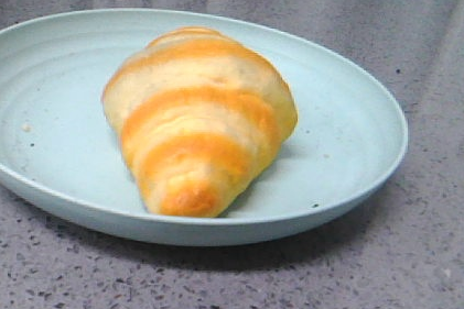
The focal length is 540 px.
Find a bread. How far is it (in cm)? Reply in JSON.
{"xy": [197, 114], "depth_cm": 20.5}
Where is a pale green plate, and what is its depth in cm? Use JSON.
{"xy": [22, 105], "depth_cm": 26.7}
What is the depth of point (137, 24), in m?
0.321
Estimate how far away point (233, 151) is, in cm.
20.4
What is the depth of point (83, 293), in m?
0.181
